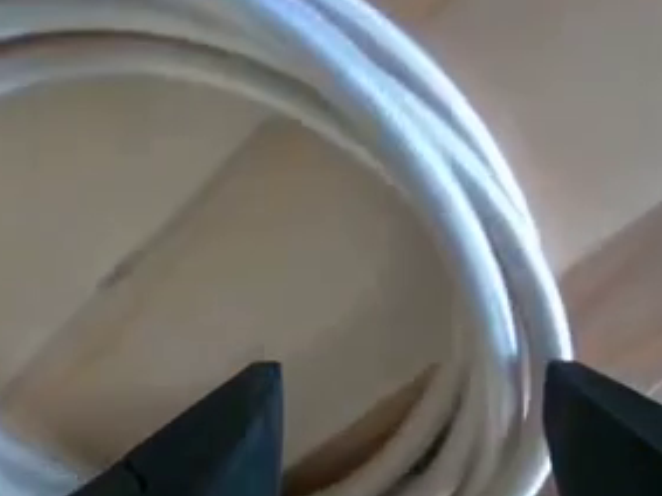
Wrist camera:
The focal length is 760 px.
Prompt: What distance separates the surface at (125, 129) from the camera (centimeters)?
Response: around 12.4 centimeters

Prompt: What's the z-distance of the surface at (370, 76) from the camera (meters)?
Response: around 0.098 meters

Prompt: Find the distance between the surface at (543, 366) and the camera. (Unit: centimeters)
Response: around 11.6 centimeters

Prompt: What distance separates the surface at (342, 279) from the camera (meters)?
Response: around 0.133 meters

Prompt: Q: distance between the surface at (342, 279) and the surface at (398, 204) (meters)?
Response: around 0.018 meters

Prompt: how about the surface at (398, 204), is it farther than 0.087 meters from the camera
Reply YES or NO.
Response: YES

